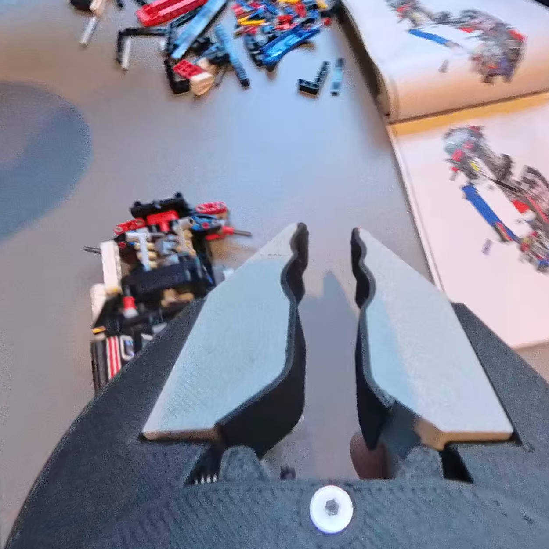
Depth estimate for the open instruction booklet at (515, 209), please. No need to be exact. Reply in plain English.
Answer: 29 centimetres.
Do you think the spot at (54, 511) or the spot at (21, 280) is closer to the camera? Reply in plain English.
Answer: The spot at (54, 511) is in front.
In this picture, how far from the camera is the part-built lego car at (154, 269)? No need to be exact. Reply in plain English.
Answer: It's 26 centimetres away.
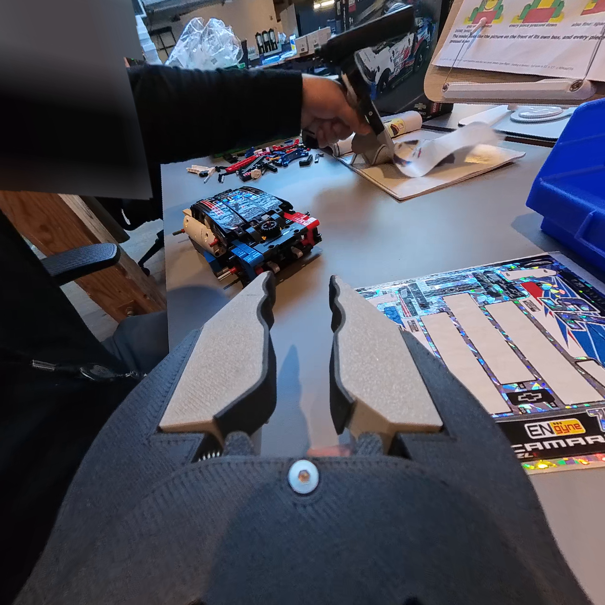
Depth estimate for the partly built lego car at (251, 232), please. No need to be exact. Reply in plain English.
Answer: 26 centimetres.
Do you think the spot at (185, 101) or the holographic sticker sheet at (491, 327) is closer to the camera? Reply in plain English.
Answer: The holographic sticker sheet at (491, 327) is in front.
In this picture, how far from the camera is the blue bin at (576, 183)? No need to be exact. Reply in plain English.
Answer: It's 23 centimetres away.
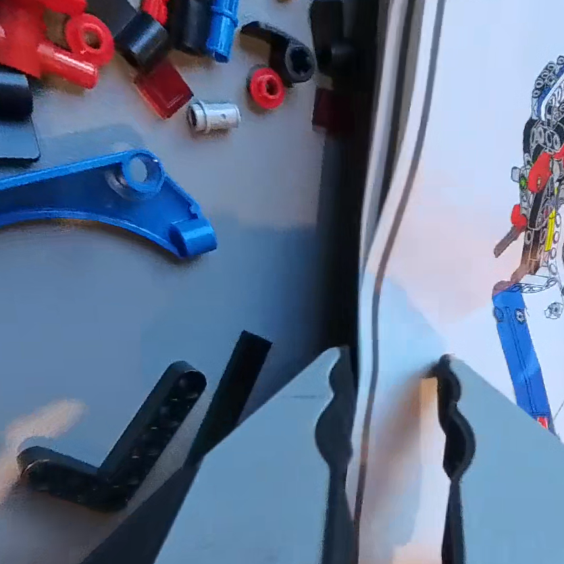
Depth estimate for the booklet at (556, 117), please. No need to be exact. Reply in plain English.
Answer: 16 centimetres.
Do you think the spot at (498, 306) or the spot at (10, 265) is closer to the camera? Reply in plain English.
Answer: The spot at (10, 265) is in front.
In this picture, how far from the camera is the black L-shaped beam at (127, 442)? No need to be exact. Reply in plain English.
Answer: It's 13 centimetres away.
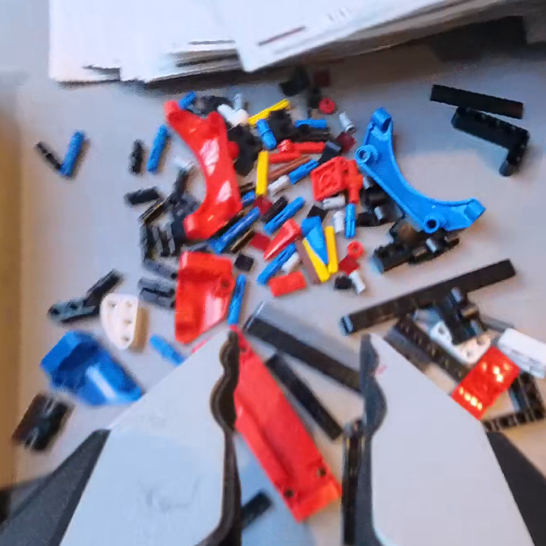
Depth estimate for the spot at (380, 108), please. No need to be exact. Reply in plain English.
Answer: 25 centimetres.
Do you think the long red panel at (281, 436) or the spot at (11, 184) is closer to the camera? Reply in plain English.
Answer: The long red panel at (281, 436) is in front.
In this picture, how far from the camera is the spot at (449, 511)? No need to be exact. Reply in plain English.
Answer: It's 7 centimetres away.
